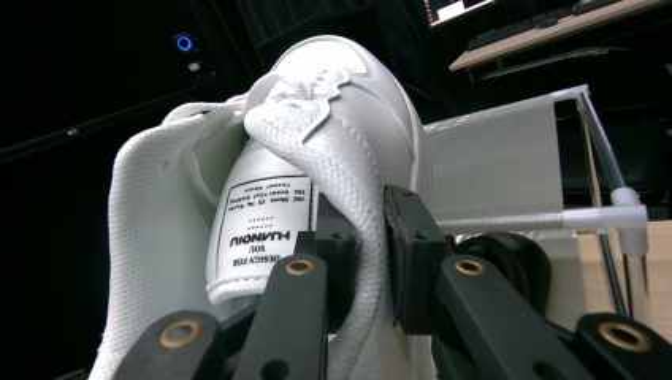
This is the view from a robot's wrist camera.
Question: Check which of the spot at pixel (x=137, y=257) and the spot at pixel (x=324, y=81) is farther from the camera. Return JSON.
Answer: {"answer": "spot at pixel (x=324, y=81)"}

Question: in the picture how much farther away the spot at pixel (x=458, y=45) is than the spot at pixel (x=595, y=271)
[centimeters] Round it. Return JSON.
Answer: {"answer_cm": 155}

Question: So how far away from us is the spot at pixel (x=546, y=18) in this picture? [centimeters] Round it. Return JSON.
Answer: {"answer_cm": 143}

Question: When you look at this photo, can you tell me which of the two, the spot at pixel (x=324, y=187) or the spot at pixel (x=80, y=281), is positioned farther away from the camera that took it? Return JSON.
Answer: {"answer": "spot at pixel (x=80, y=281)"}

